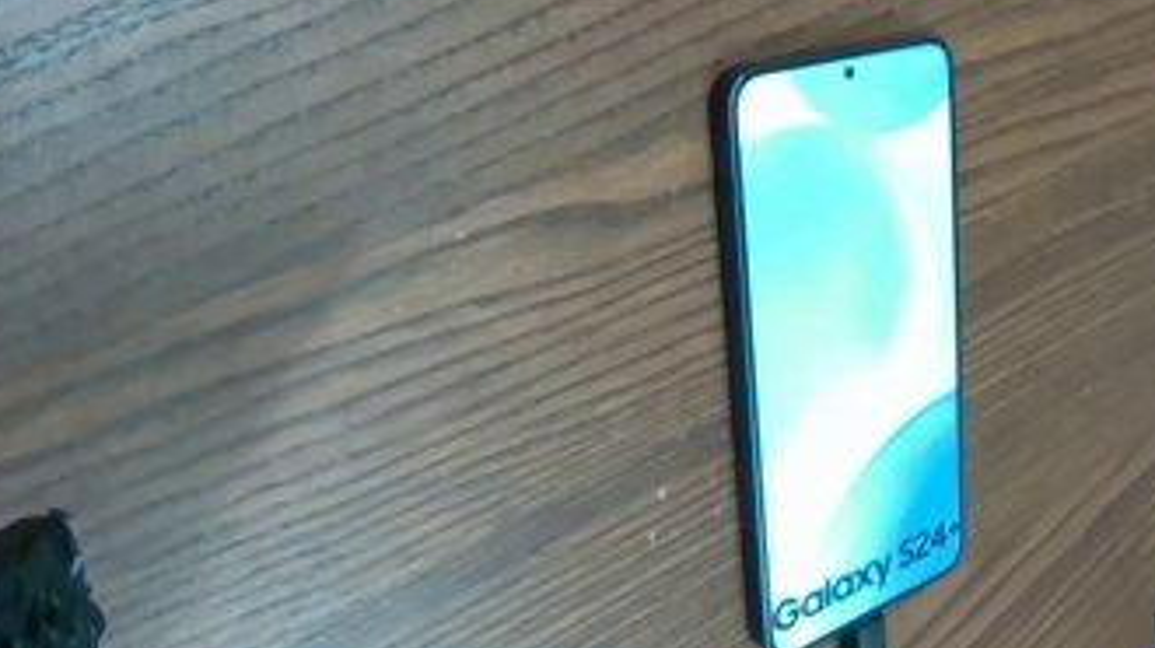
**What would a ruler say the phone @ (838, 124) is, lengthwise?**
About 15.5cm.

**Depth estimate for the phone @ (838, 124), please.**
About 28.3cm.

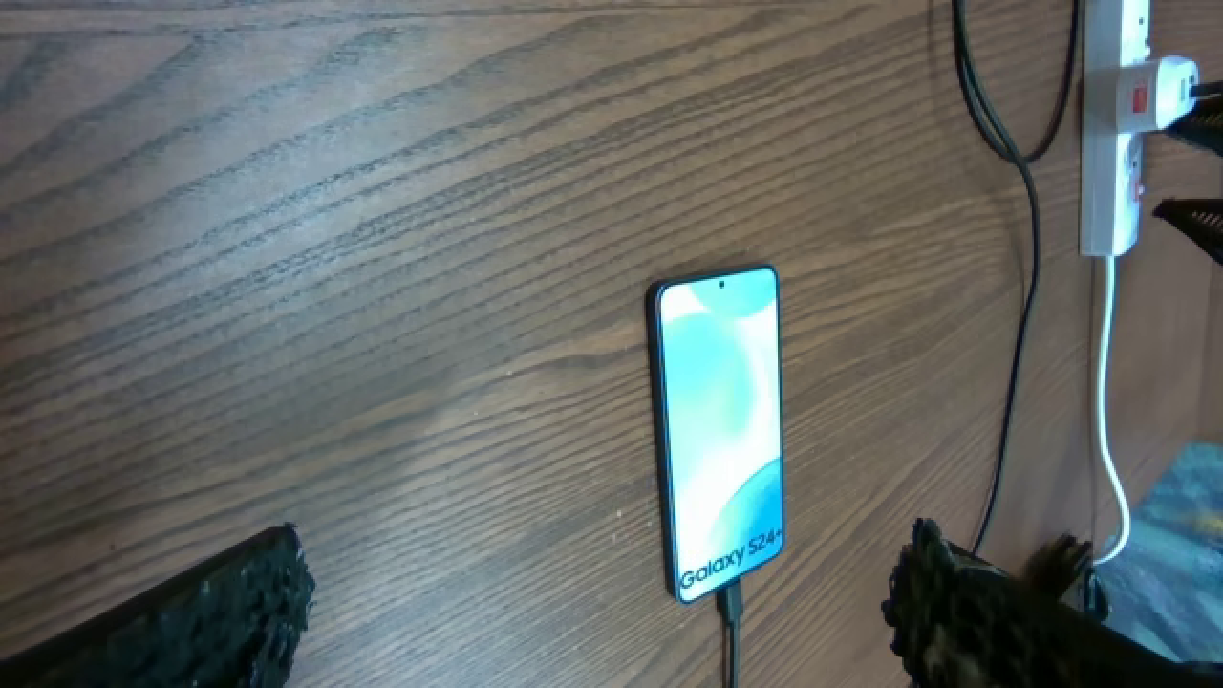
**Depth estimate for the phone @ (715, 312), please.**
About 28.3cm.

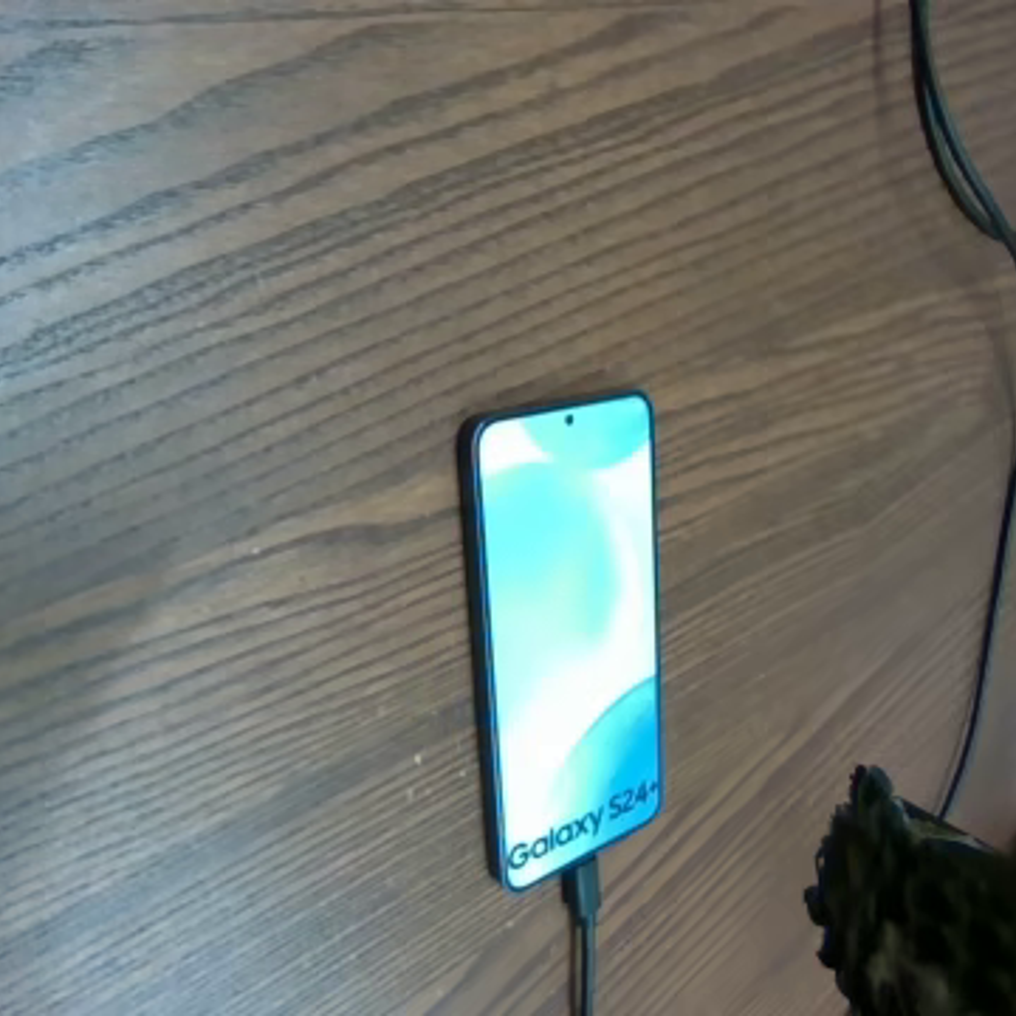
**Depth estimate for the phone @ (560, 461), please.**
About 28.3cm.

